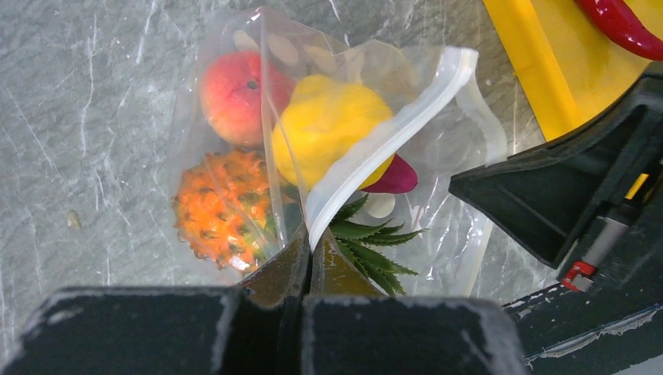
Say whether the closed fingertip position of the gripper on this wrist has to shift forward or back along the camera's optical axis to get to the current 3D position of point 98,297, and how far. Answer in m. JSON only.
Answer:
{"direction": "back", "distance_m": 0.115}

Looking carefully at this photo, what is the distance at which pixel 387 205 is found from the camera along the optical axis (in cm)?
27.7

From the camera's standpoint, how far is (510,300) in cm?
35.4

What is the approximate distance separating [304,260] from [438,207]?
0.269 metres

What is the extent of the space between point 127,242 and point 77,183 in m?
0.075

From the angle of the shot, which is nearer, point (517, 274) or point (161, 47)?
point (161, 47)

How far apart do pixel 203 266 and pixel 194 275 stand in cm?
1.4

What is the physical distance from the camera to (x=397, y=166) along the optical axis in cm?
24.2

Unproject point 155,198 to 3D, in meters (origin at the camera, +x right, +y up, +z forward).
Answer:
(-0.174, -0.009, 0.332)

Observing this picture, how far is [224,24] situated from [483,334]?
350 millimetres

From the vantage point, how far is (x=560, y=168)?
17.0 cm

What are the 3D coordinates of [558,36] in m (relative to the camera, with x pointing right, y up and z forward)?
(0.223, 0.150, 0.326)

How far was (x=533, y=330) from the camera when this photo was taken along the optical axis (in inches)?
14.03

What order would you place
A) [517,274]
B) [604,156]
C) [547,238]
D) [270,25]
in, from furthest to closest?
1. [517,274]
2. [270,25]
3. [547,238]
4. [604,156]

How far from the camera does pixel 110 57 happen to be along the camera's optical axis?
318 millimetres

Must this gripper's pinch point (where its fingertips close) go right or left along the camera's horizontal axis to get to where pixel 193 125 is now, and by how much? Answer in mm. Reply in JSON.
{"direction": "left", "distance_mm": 126}

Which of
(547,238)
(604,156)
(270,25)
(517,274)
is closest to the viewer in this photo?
(604,156)

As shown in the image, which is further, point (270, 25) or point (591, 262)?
point (270, 25)

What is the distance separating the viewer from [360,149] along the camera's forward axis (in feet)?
0.415

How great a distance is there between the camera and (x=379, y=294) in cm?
7.5

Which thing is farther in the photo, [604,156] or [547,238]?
[547,238]

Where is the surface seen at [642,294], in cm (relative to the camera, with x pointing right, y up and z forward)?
(33.2, -11.2, 35.6)

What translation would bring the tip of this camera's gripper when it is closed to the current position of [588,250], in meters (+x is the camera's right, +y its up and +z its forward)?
(0.129, -0.012, 0.010)

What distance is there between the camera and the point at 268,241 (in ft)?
0.824

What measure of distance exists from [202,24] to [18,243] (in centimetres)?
28.3

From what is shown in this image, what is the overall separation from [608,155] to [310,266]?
0.482 feet

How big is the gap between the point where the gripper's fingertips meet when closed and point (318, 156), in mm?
51
